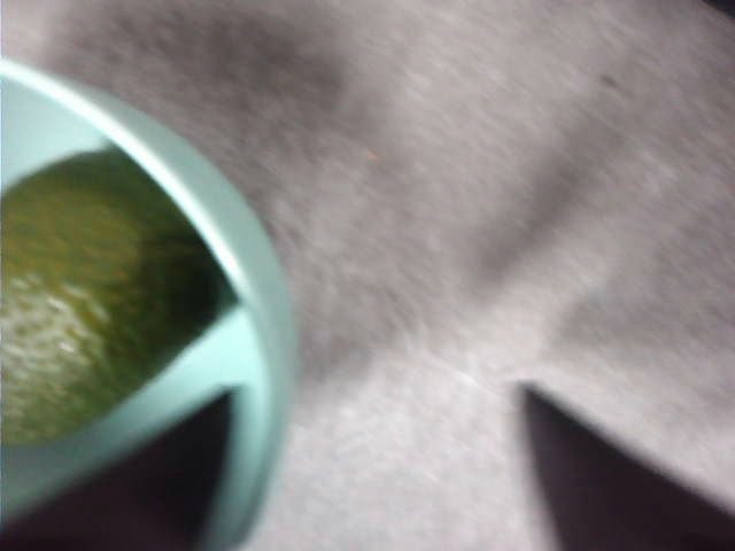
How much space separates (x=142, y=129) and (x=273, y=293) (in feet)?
0.135

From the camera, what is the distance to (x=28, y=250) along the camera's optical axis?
0.094 meters

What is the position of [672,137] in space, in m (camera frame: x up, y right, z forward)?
(0.031, 0.066, 0.117)

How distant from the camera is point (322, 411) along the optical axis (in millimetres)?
154

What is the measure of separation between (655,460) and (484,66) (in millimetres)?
114

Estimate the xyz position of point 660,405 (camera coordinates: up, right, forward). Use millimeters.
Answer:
(-35, 75, 137)

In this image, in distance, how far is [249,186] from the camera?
0.135m

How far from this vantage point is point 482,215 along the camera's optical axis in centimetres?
12.9

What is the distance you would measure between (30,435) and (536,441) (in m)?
0.100

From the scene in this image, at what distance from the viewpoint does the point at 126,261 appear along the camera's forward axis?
97 millimetres

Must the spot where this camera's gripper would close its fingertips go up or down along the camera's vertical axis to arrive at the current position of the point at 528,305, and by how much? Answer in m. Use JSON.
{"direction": "up", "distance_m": 0.021}

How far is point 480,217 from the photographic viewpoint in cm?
12.9

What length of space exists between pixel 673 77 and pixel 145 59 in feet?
0.405

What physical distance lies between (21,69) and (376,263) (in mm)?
85

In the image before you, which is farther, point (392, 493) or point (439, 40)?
point (392, 493)

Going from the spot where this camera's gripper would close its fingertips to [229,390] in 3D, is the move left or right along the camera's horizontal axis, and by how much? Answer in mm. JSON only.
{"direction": "left", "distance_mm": 34}

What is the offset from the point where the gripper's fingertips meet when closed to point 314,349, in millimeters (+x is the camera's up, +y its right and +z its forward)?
(8, -19, 24)

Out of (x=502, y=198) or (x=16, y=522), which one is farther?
(x=502, y=198)

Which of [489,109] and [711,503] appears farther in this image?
[489,109]

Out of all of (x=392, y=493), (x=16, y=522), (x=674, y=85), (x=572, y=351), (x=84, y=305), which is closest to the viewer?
(x=16, y=522)

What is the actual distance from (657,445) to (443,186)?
9.1 centimetres

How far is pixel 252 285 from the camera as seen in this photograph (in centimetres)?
8.6

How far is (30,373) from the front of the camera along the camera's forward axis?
0.314 feet

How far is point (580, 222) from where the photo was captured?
12.6 centimetres

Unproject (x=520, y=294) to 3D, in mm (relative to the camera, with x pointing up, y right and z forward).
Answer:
(-5, 37, 134)

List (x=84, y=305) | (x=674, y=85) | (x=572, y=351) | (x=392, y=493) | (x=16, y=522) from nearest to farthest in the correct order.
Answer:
1. (x=16, y=522)
2. (x=84, y=305)
3. (x=674, y=85)
4. (x=572, y=351)
5. (x=392, y=493)

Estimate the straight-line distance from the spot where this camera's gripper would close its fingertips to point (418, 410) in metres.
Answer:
0.030
